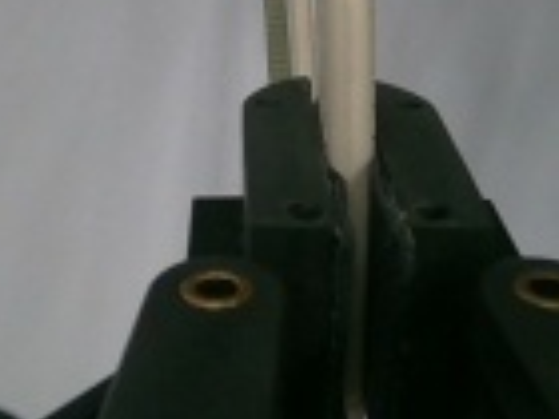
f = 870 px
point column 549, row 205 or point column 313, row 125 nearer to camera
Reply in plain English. Point column 313, row 125 is nearer the lens.
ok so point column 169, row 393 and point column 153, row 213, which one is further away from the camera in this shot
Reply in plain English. Point column 153, row 213 sits farther back.
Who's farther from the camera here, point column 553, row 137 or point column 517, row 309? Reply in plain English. Point column 553, row 137 is farther.
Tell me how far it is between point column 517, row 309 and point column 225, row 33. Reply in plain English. About 7.8 in apart.
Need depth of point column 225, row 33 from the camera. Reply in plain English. It's 10.1 in away.
